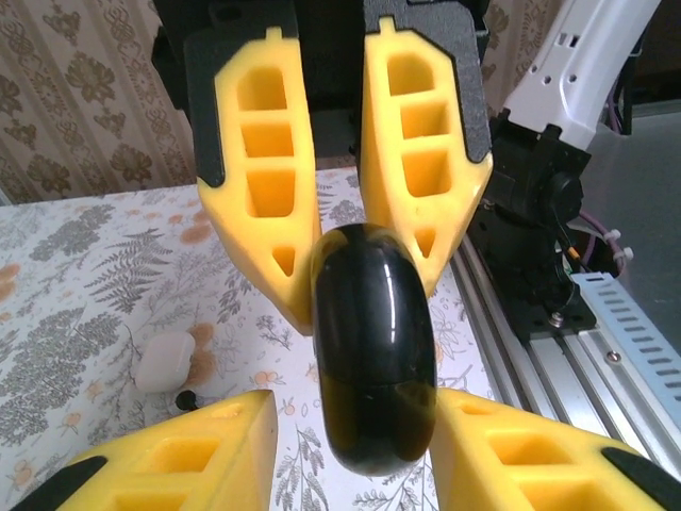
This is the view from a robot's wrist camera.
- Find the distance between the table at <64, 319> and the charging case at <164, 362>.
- 17.0 centimeters.
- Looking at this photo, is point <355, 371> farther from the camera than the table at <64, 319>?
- Nope.
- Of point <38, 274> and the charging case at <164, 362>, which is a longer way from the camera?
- Point <38, 274>.
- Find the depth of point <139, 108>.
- 61.9 centimeters.
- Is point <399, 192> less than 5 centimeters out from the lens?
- Nope.
